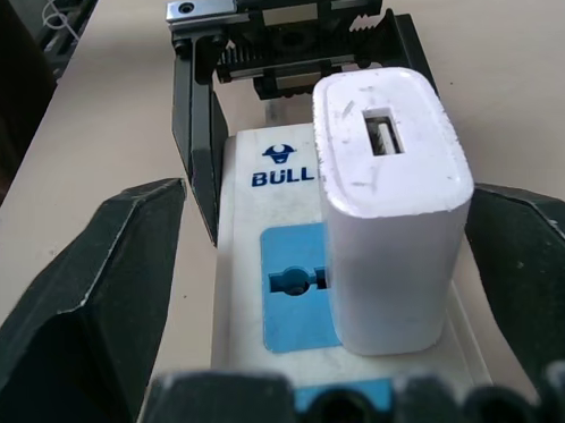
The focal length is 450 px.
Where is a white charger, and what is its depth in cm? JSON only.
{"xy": [396, 184], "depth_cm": 7.6}
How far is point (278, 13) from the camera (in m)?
0.154
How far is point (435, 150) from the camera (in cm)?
8.0
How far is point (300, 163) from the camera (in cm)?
13.9
